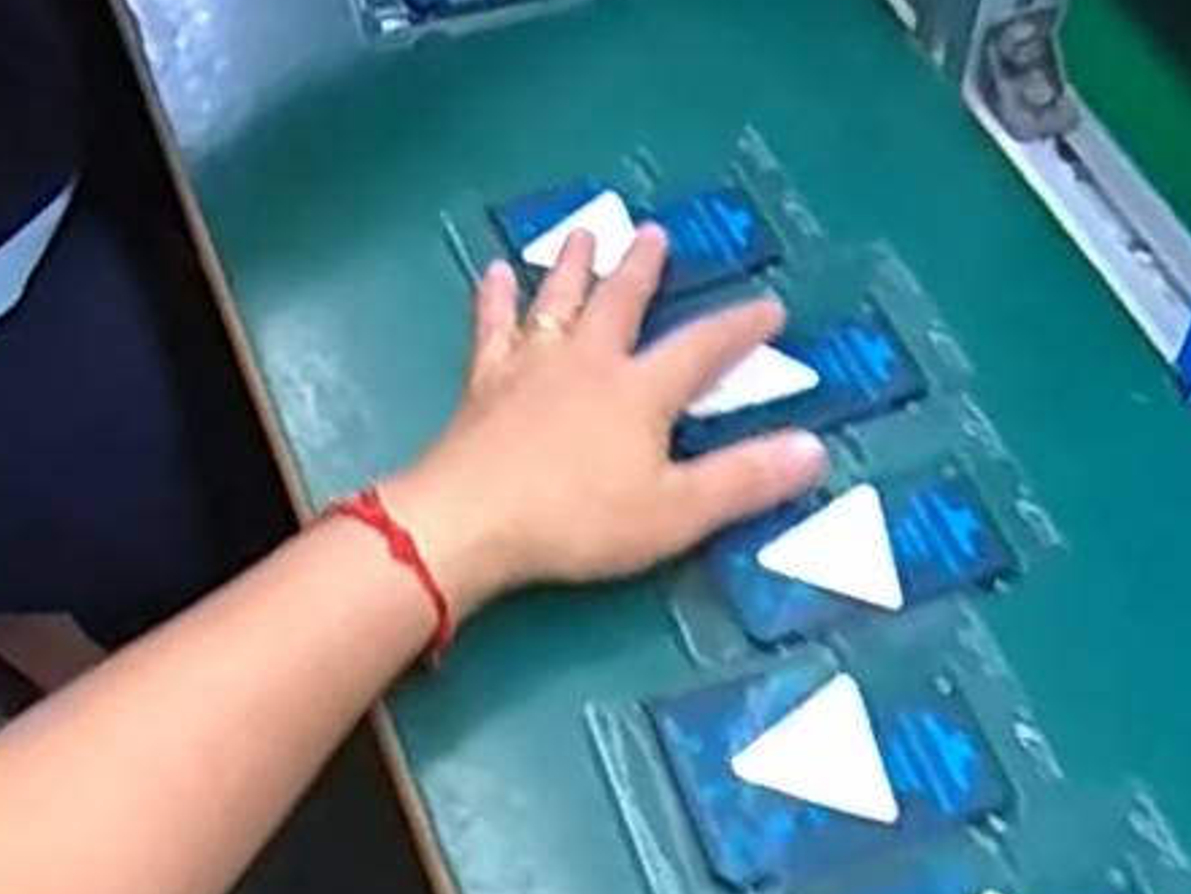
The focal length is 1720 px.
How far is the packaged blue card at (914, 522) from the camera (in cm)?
55.2
